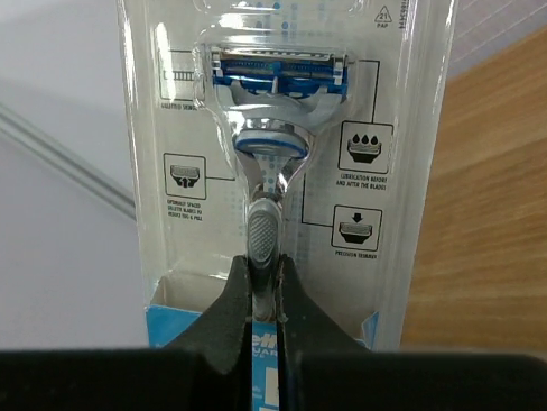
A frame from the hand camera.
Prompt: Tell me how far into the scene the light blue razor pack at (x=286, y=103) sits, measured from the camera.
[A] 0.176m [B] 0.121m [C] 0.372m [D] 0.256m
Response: B

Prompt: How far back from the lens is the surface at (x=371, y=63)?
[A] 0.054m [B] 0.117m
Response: B

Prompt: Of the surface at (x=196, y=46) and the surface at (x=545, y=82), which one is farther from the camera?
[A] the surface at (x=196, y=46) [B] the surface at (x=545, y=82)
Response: B

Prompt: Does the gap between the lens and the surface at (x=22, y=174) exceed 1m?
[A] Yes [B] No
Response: B

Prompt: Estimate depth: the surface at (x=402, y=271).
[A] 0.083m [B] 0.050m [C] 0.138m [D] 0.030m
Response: C

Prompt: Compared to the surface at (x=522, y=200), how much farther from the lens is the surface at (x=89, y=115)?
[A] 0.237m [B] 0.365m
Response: B

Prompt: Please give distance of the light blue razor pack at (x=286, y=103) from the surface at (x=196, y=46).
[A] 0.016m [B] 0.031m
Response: B

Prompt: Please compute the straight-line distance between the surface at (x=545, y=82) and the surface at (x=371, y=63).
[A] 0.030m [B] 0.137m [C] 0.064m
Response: B

